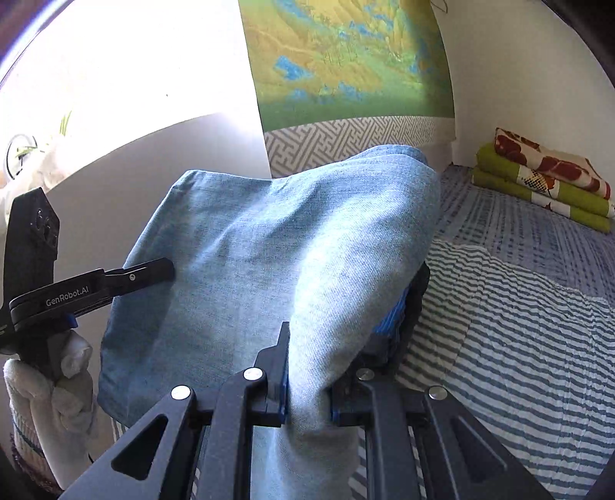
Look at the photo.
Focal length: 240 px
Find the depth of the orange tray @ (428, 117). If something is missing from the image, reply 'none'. none
What's the distance to the spot at pixel (437, 267) from the camera position? 52.9 cm, roughly.
Tell me how far into the scene the striped bedspread @ (500, 346) sits, measured from the camera. If something is missing from the image, reply 'none'. Depth: 30.8 cm.
